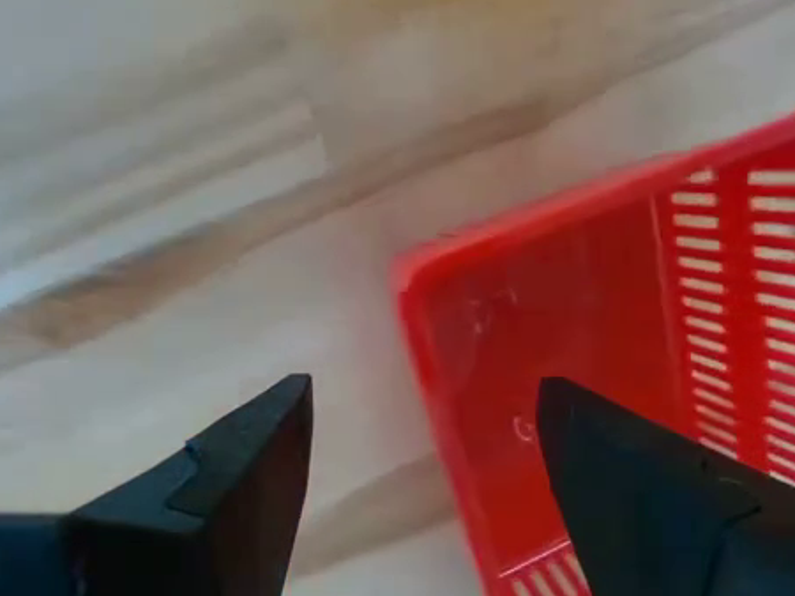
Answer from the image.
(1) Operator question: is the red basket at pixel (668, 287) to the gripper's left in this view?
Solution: No
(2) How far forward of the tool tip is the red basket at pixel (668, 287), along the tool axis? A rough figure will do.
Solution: Still 0.08 metres.
